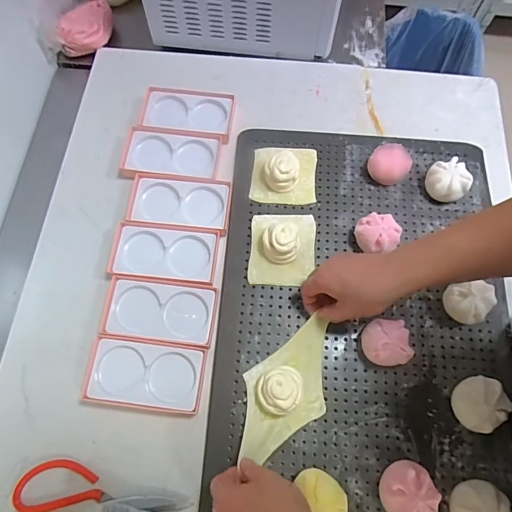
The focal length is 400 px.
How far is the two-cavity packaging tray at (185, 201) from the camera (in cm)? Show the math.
Endpoints: (130, 196), (229, 209)
Actual size ~ 15.2 cm
Size in pixels = sqrt((229 - 130)**2 + (209 - 196)**2) = 100 px
Distance = focal length * actual size / size in pixels = 400 * 15.2 / 100 = 60.8 cm
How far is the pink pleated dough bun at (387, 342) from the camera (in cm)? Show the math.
Endpoints: (362, 351), (414, 351)
Actual size ~ 6.8 cm
Size in pixels = 414 - 362 = 52 px
Distance = focal length * actual size / size in pixels = 400 * 6.8 / 52 = 52.3 cm
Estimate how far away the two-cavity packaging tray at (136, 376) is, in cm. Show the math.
Endpoints: (86, 370), (201, 386)
Actual size ~ 15.3 cm
Size in pixels = sqrt((201 - 86)**2 + (386 - 370)**2) = 116 px
Distance = focal length * actual size / size in pixels = 400 * 15.3 / 116 = 52.8 cm
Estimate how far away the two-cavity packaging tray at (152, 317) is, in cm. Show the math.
Endpoints: (105, 307), (213, 320)
Actual size ~ 15.2 cm
Size in pixels = sqrt((213 - 105)**2 + (320 - 307)**2) = 109 px
Distance = focal length * actual size / size in pixels = 400 * 15.2 / 109 = 55.8 cm
